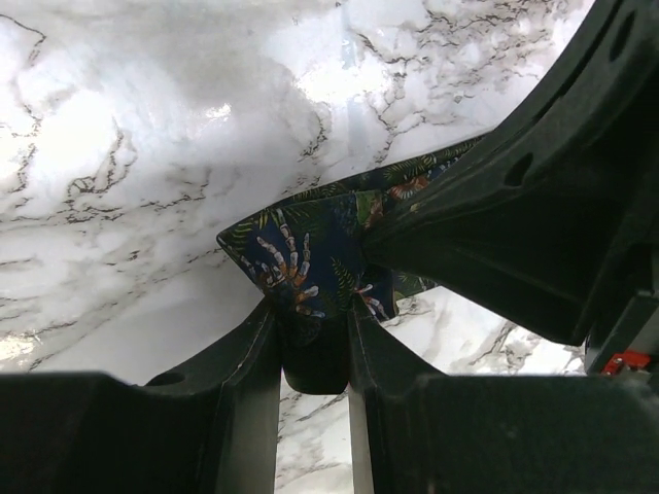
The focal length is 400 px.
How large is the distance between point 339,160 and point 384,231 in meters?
0.05

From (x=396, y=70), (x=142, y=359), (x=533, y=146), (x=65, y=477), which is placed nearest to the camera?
(x=65, y=477)

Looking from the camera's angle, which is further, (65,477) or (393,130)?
(393,130)

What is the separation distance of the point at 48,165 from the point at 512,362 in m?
0.27

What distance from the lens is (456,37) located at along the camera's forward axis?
7.79 inches

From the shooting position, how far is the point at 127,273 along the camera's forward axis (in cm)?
15.0

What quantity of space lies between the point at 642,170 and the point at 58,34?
16.6 cm

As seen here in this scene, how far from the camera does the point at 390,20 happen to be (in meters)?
0.18

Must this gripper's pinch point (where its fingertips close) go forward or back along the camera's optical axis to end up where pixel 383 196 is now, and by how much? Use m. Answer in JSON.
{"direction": "forward", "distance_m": 0.029}

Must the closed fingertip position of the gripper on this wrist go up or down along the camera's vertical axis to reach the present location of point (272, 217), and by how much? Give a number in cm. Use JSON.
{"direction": "up", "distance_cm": 2.9}

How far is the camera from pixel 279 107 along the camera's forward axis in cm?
16.5

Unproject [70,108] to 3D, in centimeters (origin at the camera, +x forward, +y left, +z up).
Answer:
(13.3, 8.8, 4.8)

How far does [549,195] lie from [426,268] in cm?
5.7

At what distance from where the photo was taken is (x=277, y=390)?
119 mm

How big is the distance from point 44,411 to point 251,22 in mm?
159

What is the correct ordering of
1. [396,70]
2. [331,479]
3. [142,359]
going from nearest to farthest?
1. [142,359]
2. [396,70]
3. [331,479]

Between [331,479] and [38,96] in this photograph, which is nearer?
[38,96]

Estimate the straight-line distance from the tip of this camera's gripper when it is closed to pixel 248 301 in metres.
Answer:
0.04

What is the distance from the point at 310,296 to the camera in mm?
117

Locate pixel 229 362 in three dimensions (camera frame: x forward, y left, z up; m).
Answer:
(0.083, 0.021, -0.023)

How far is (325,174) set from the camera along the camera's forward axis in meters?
0.18

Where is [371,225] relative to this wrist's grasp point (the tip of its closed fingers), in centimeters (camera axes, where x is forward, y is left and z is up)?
(0.9, -2.2, 2.9)

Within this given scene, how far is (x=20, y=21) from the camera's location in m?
0.12

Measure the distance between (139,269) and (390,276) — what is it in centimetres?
9.8

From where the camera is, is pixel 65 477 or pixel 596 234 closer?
pixel 65 477

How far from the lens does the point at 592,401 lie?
0.03 meters

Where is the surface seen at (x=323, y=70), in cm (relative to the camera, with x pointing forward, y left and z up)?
(17.0, 0.4, 7.7)
